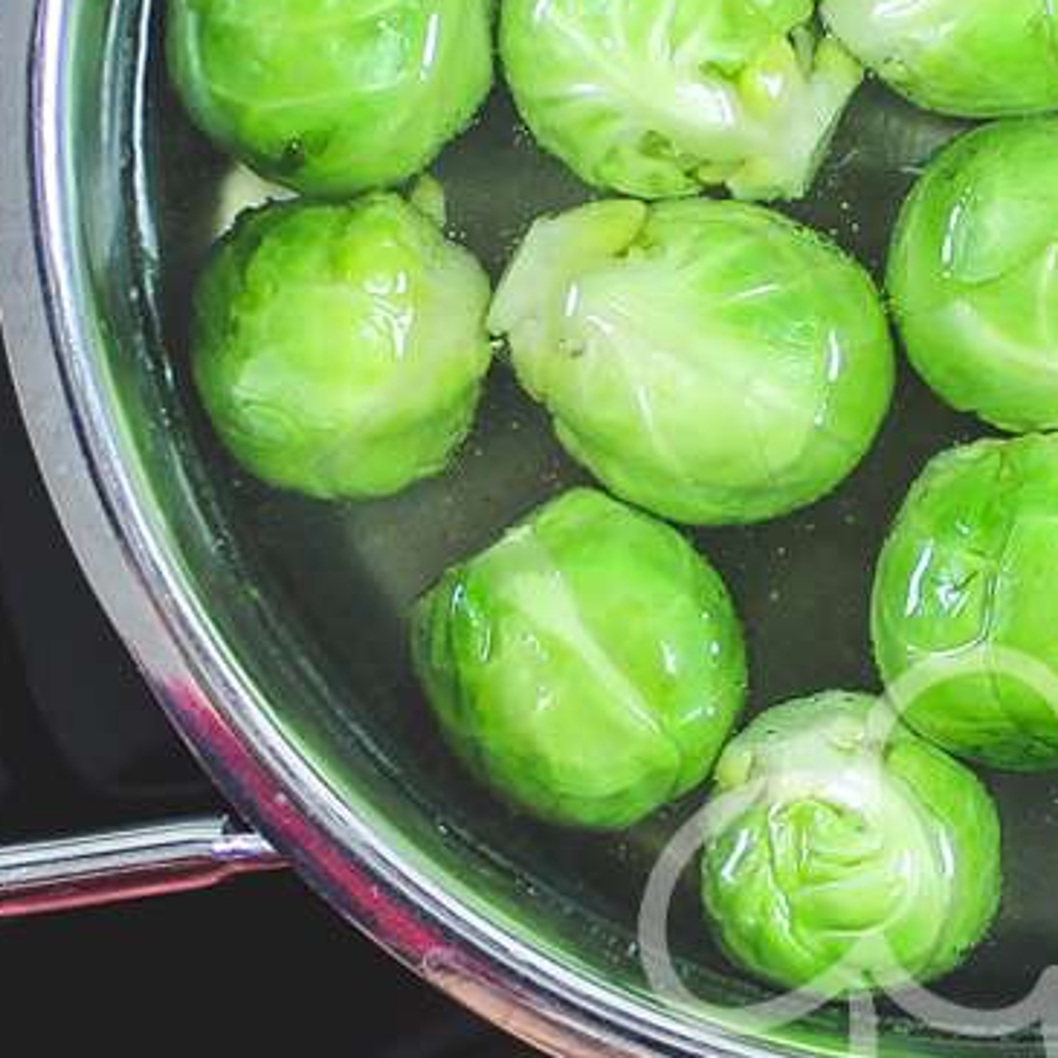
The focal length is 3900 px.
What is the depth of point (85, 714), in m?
0.417
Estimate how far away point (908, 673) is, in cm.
41.5
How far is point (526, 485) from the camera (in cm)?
42.9
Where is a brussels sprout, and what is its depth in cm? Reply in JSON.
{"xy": [700, 352], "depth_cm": 41.2}
